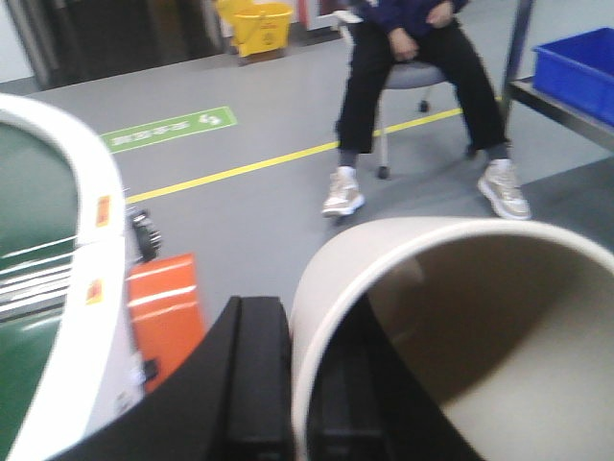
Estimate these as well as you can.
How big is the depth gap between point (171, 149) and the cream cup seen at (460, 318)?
2399 millimetres

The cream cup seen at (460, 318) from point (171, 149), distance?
2535 millimetres

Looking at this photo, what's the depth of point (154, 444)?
64 millimetres

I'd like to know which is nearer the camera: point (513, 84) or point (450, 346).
point (450, 346)

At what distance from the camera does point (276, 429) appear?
76 millimetres

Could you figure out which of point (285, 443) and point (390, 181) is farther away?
point (390, 181)

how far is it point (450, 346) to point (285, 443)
98 millimetres

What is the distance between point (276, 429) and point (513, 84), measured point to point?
2030 millimetres

